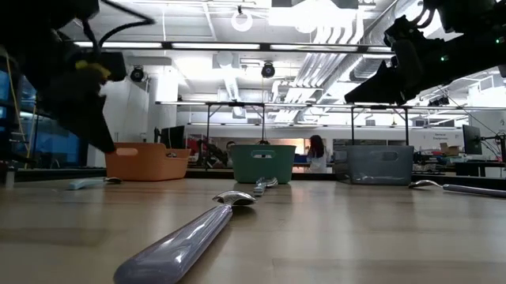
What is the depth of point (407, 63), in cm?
31.2
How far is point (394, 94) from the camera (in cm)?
36.8
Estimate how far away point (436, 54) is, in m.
0.354
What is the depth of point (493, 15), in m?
0.335
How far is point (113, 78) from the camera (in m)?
0.385
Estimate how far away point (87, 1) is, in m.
0.282
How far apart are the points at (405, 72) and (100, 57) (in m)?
0.387
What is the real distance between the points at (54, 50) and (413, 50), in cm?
43.1
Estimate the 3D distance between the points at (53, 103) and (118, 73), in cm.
12.4
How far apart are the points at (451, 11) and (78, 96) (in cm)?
49.3
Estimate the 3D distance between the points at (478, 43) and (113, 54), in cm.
48.1
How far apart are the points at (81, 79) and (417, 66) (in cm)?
37.6
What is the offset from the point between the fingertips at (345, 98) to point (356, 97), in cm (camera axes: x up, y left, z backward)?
-0.1, -1.1, 1.5
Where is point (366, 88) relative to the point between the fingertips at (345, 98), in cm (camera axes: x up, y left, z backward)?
1.0, -2.3, 2.7
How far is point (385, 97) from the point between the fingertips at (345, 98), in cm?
6.3
